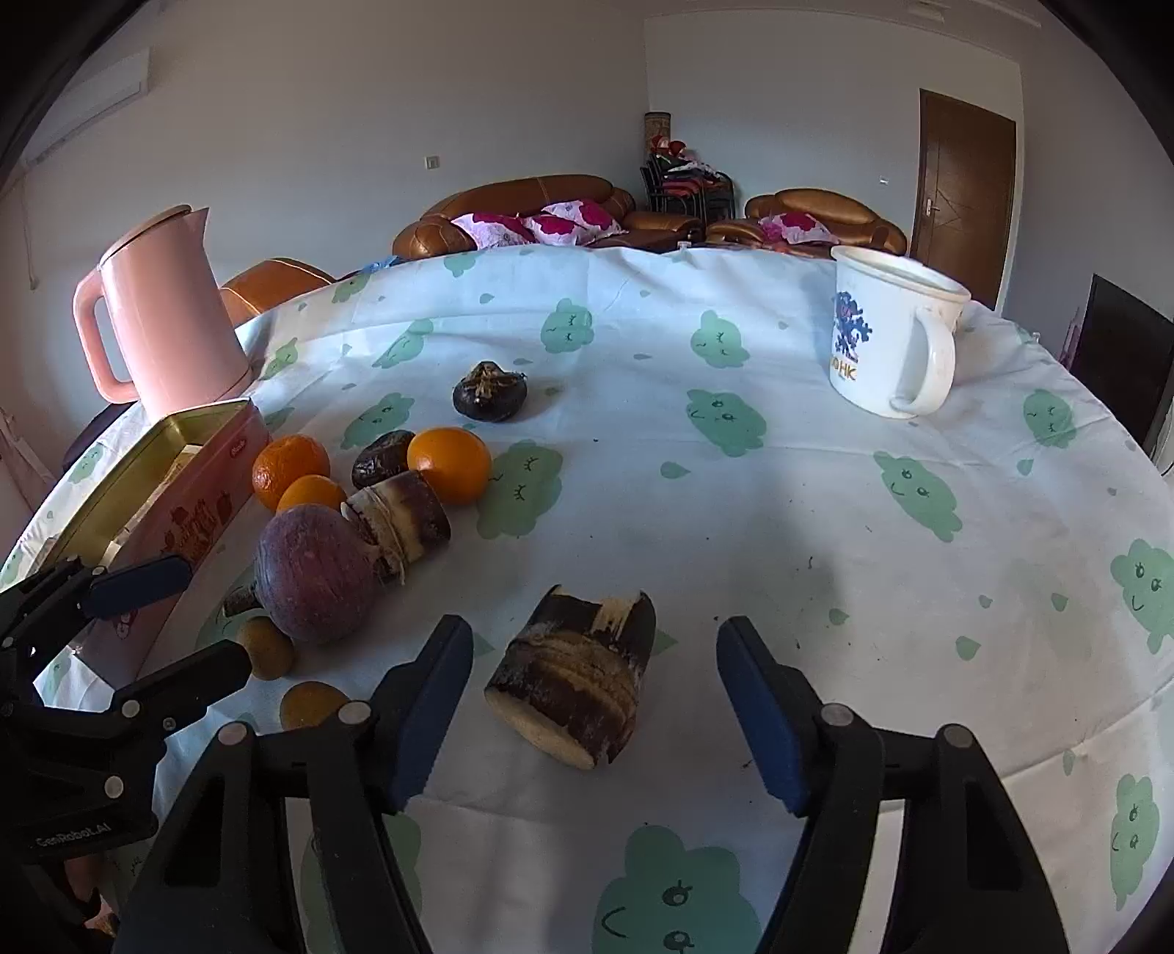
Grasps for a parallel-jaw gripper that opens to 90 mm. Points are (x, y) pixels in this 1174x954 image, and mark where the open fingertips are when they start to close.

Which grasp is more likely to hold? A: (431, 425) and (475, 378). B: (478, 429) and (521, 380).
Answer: B

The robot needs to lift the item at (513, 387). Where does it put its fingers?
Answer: [[435, 407], [548, 399]]

